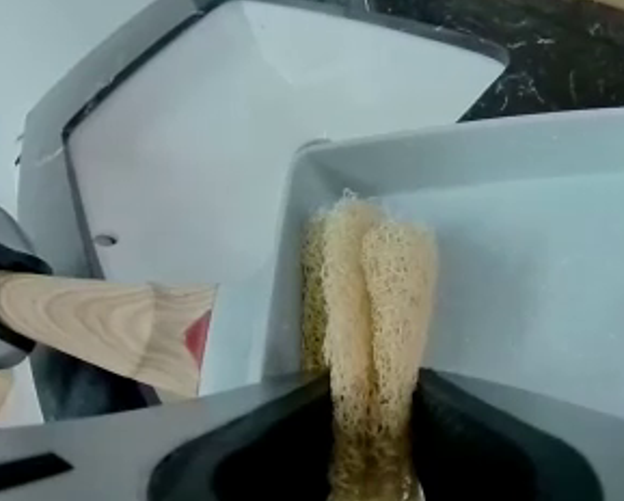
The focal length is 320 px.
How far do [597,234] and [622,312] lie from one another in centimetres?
3.5

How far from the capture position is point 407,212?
14.2 cm

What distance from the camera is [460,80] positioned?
209 mm

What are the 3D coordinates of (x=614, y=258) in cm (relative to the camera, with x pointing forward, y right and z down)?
(9.8, 12.1, 0.7)

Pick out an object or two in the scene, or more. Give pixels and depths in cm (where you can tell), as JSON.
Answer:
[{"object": "pan", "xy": [614, 266], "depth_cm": 9.7}, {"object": "yellowish mesh scrubber", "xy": [370, 307]}]

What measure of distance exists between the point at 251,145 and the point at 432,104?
24.1 centimetres

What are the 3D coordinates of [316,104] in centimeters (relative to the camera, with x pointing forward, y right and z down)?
(39.5, 0.1, -18.6)

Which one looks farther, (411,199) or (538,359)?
(411,199)

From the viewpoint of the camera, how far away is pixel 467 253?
0.411 feet

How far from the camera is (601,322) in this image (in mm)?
93

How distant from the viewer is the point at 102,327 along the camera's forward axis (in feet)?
0.40

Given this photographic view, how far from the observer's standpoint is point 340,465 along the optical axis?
97mm

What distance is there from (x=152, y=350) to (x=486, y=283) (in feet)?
0.42

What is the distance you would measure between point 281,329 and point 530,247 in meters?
0.10

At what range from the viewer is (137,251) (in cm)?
27.4

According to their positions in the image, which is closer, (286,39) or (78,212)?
(78,212)

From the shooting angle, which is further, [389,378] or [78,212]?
[78,212]

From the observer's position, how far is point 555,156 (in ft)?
0.36
